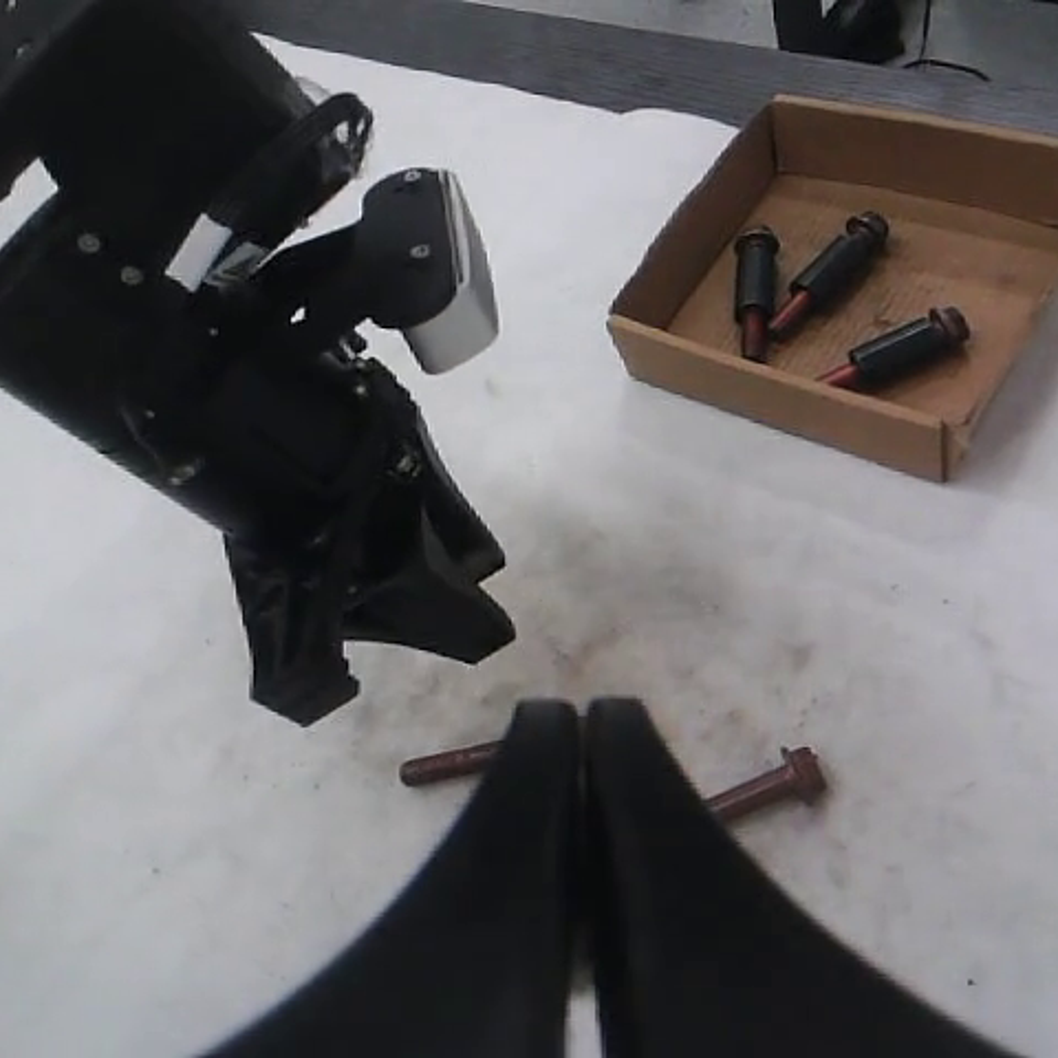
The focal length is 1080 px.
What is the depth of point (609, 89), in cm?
63.0
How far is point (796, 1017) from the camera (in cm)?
6.3
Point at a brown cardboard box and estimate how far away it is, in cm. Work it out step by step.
Pixel: (990, 208)
Edge pixels: (684, 201), (1032, 321)
Apparent size = √((1032 - 684)² + (321 - 201)²) = 368 px
True size ≈ 16.0 cm
Depth = focal length · true size / apparent size = 1080 · 16.0 / 368 = 47.0 cm
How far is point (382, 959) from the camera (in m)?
0.07
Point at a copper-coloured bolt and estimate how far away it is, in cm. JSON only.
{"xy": [801, 781], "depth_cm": 36.2}
